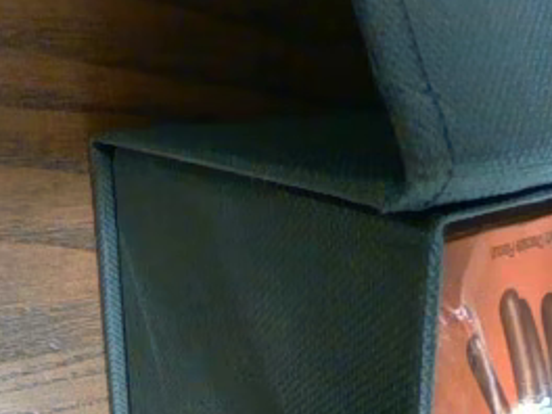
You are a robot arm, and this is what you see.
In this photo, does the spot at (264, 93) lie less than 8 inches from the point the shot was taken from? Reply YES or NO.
YES
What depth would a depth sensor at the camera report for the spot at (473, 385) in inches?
3.2 inches
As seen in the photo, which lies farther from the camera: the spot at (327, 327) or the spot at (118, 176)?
The spot at (118, 176)
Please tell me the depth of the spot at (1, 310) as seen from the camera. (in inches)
4.8 inches
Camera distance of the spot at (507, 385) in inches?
3.4 inches
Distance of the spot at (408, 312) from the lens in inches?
2.8 inches
